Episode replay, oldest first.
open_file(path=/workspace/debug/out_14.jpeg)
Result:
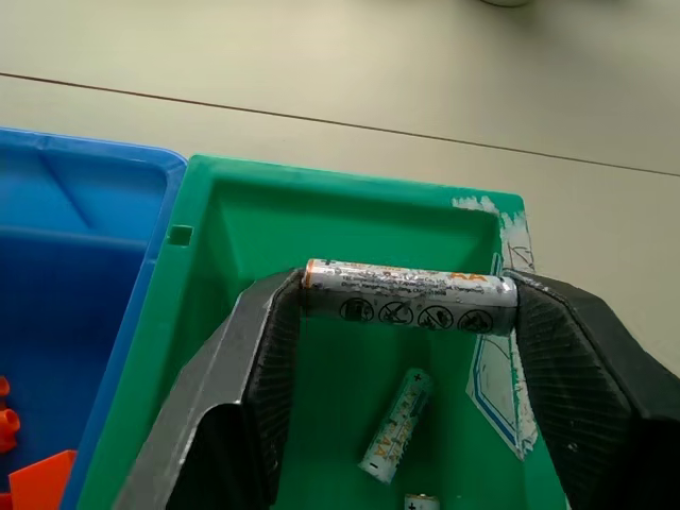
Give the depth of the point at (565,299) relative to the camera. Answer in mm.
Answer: 75 millimeters.
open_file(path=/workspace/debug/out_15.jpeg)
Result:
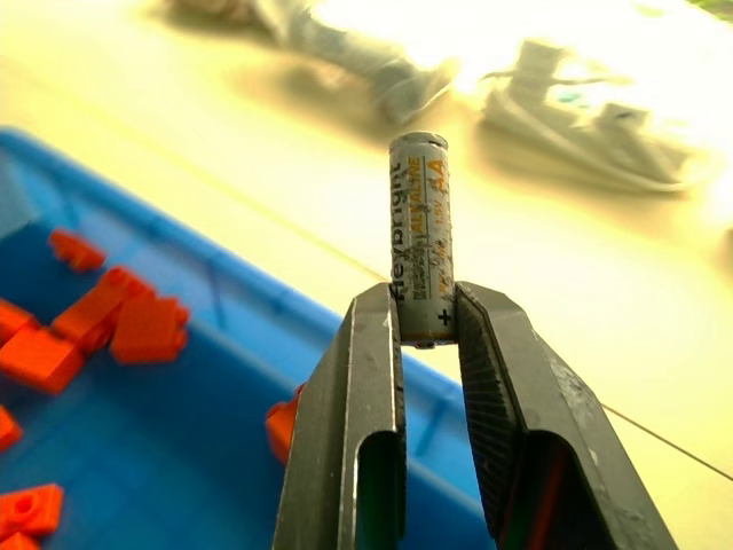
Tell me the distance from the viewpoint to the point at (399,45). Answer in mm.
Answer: 393 millimeters.
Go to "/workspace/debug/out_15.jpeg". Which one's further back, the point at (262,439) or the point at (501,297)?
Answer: The point at (262,439).
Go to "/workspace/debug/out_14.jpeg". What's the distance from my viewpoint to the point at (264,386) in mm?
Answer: 62 millimeters.
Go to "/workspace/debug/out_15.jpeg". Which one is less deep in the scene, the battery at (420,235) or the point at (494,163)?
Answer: The battery at (420,235).
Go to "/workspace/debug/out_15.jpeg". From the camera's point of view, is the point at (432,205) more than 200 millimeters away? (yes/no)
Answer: No.
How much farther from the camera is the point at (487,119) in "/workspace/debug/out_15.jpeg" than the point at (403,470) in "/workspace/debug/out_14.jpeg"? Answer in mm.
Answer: 233 millimeters.
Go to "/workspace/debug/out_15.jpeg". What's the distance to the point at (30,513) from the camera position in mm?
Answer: 166 millimeters.
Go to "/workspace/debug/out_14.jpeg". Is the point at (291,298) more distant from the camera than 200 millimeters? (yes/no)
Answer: No.
